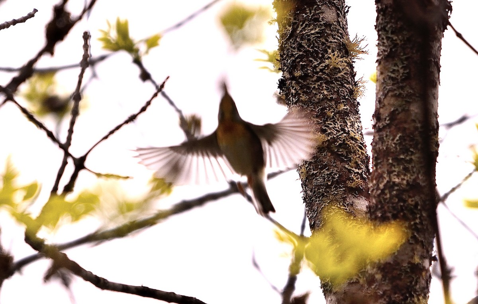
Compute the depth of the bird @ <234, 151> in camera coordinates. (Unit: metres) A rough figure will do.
0.67 m
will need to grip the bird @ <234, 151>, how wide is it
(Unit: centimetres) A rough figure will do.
15 cm
